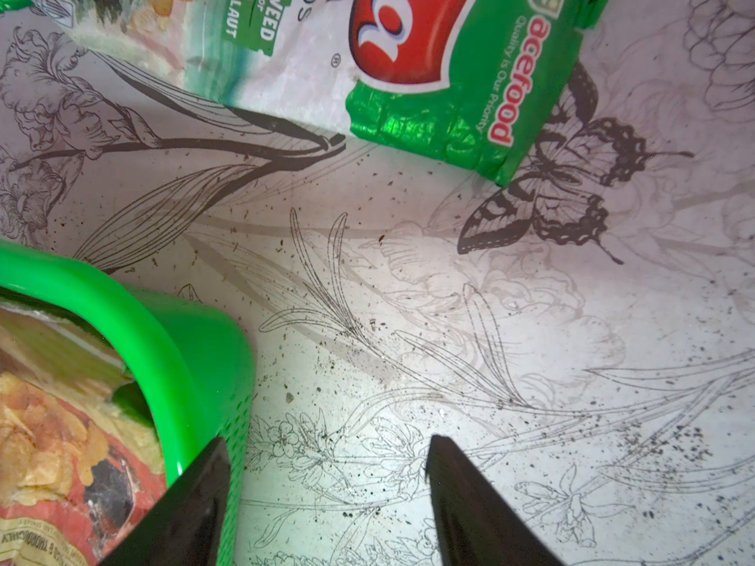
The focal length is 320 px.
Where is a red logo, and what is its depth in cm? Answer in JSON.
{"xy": [404, 29], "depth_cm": 13.5}
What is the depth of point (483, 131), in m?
0.133
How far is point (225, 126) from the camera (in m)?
0.192
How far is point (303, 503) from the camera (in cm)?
20.3
